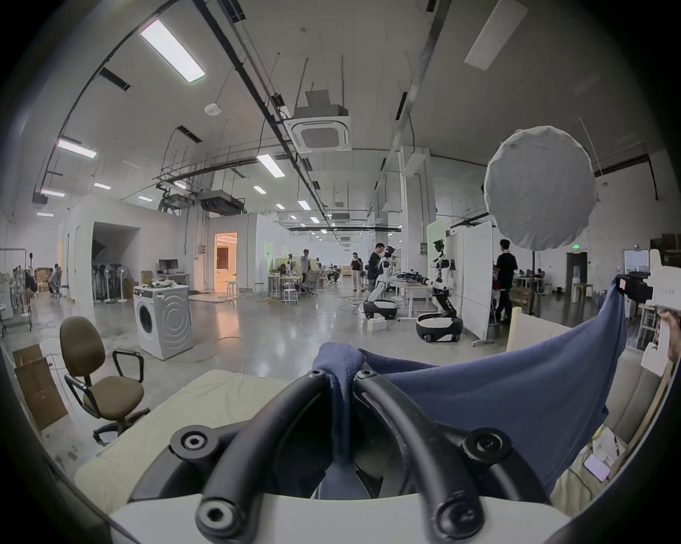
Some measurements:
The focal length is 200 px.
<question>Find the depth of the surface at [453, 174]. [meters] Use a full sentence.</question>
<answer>The camera sees the surface at [453, 174] at a depth of 6.04 m.</answer>
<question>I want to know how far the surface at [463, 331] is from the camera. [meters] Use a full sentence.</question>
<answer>The camera is separated from the surface at [463, 331] by 2.99 m.</answer>
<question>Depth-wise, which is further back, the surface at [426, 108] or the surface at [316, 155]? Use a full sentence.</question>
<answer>Of the surface at [426, 108] and the surface at [316, 155], the one farther from the camera is the surface at [316, 155].</answer>
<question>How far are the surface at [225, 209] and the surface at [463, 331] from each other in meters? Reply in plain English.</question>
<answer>Straight-line distance, the surface at [225, 209] to the surface at [463, 331]: 7.69 m.</answer>
